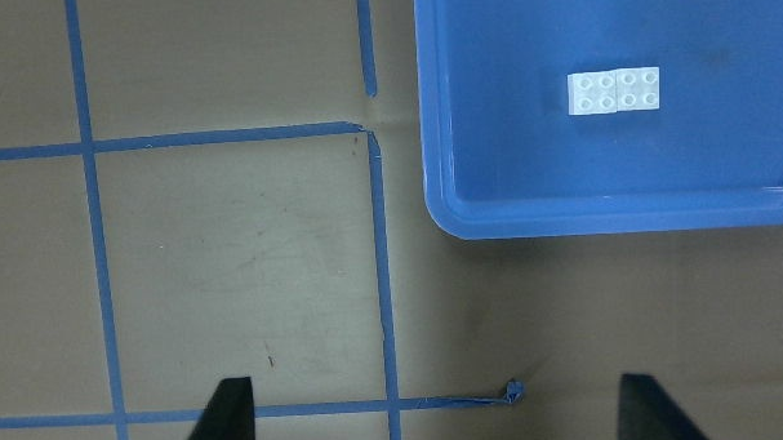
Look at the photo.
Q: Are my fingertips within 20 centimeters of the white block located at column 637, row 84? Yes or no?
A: no
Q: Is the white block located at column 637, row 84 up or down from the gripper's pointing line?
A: up
